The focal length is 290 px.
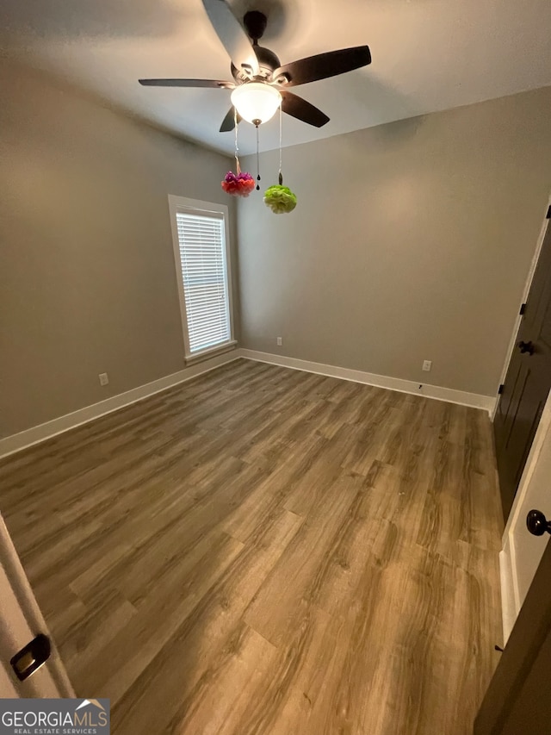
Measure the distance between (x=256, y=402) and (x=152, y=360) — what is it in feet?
4.08

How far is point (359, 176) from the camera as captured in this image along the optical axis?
300cm

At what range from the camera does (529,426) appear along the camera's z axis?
1549mm

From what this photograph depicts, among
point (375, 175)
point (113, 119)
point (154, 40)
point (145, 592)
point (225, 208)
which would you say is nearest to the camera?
point (145, 592)

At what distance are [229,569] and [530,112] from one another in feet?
12.2

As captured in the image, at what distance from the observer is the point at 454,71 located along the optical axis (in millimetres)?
1965

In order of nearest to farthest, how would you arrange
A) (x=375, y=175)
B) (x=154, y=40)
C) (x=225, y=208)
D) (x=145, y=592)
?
1. (x=145, y=592)
2. (x=154, y=40)
3. (x=375, y=175)
4. (x=225, y=208)

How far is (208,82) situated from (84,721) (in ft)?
8.35

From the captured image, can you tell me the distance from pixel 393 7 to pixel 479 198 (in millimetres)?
1617

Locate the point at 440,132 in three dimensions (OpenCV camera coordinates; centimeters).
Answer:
(143, -204, 255)

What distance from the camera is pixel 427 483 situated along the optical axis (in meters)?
1.99

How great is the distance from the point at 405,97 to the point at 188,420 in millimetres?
3228

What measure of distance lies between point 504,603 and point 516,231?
2.67m

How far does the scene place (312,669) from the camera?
43.2 inches

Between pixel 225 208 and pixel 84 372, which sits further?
pixel 225 208

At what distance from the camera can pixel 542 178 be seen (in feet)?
7.55

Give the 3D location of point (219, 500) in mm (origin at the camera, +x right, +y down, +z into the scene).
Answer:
(-352, 840, 1859)

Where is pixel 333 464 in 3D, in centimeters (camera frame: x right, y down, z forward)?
(43, 72, 216)

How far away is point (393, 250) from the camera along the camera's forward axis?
3.02m

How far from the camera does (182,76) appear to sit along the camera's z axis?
6.71ft

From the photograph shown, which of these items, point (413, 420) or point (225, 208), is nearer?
point (413, 420)

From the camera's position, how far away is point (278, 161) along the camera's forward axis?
3408 millimetres

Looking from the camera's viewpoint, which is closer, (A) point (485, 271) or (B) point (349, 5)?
(B) point (349, 5)
